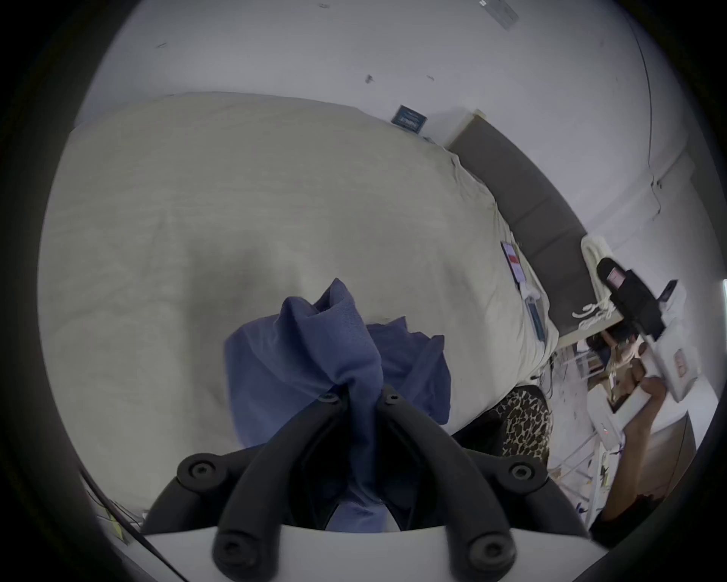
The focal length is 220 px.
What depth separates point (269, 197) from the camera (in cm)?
31.8

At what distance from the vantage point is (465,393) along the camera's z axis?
33.7 cm

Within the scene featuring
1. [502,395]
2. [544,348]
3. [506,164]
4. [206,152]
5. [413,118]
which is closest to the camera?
[206,152]

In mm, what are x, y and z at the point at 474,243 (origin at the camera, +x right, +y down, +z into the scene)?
(317, -139, 557)

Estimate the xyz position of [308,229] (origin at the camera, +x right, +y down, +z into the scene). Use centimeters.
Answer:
(-9.0, -10.0, 32.6)

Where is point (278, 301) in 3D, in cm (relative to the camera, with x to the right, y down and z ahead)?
(-10.8, 1.2, 25.9)

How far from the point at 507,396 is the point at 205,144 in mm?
898

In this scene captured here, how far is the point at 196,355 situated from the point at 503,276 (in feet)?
2.406

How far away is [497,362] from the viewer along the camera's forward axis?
407 mm

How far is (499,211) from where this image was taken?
770mm

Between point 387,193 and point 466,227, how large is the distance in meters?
0.276

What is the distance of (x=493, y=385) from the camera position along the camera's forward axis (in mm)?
379

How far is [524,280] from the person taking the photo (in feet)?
2.056

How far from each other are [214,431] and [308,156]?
1.712ft

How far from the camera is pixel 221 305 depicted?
8.71 inches

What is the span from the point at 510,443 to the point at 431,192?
681 millimetres

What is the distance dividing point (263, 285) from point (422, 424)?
0.248 metres

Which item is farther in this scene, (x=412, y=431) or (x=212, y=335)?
(x=212, y=335)

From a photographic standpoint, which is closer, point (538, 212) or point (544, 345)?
point (544, 345)

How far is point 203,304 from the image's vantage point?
21.1 cm

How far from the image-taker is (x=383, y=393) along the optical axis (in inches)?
3.75

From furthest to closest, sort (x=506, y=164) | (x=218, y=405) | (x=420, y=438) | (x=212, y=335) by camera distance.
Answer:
(x=506, y=164) > (x=212, y=335) > (x=218, y=405) > (x=420, y=438)

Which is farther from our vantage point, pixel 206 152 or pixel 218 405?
pixel 206 152
